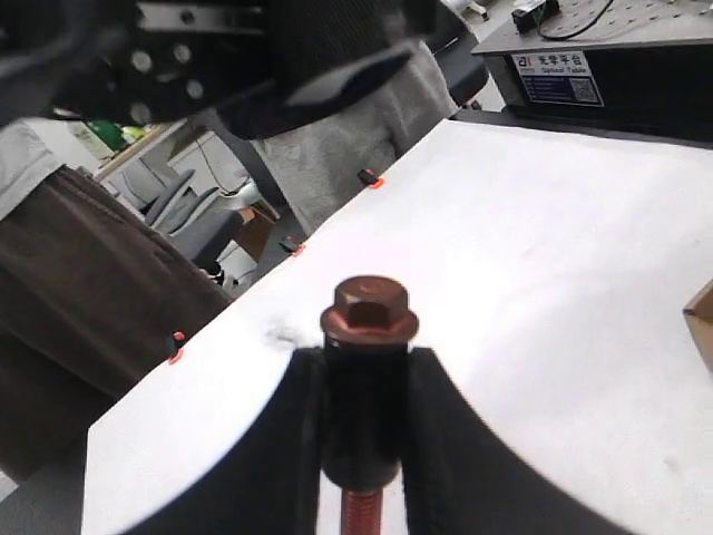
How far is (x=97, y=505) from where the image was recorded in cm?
49.5

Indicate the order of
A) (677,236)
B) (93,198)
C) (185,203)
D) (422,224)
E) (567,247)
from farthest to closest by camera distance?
(185,203), (93,198), (422,224), (567,247), (677,236)

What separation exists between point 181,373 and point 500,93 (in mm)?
517

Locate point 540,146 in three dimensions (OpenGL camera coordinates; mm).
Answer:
(183, 100, -554)

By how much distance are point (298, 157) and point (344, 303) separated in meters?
0.766

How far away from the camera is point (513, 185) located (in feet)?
1.727

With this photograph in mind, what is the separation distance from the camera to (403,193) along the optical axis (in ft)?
2.091

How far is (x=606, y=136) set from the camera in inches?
19.96

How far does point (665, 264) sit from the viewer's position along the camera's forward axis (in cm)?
35.8

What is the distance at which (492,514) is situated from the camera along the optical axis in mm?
63

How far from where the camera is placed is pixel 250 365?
21.12 inches

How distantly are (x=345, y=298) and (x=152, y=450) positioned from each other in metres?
0.489

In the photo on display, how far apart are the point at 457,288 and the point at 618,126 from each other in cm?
22.5

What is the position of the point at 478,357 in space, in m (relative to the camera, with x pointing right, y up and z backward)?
(0.083, -0.079, -0.386)

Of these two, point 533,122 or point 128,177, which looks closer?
point 533,122

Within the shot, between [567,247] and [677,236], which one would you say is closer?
[677,236]

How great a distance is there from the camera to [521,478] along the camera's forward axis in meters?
0.071

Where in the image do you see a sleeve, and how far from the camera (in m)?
(362, 411), 0.107 m
